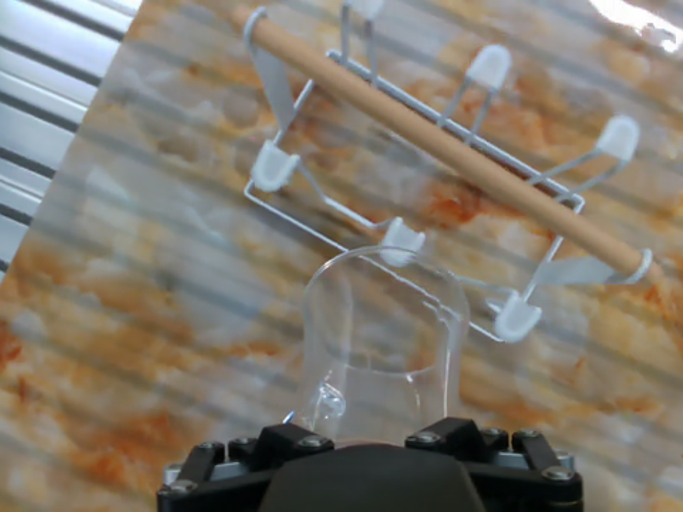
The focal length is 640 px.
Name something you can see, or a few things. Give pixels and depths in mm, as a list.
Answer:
- rack (440, 178): 514 mm
- wooden bar (447, 142): 323 mm
- cup (383, 342): 447 mm

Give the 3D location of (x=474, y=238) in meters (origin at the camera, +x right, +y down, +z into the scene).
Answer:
(0.107, -0.014, 0.512)

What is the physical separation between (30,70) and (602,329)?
1.634 ft

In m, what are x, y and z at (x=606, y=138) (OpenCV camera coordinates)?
(0.144, -0.064, 0.345)

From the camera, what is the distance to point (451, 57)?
1.705 ft

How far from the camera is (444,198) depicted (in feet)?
1.685

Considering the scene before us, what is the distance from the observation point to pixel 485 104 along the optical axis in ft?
1.672

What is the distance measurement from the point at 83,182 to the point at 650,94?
0.460m

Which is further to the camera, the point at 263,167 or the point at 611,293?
the point at 611,293

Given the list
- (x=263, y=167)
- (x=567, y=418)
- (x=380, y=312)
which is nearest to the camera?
(x=263, y=167)

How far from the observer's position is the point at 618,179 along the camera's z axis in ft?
1.685

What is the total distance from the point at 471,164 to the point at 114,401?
0.342 metres

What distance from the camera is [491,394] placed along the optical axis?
50.6 centimetres

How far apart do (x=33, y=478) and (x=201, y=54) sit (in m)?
0.353

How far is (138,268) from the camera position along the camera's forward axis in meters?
0.512

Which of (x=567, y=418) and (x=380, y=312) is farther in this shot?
(x=567, y=418)

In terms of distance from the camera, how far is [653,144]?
515mm

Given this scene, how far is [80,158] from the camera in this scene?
20.33 inches
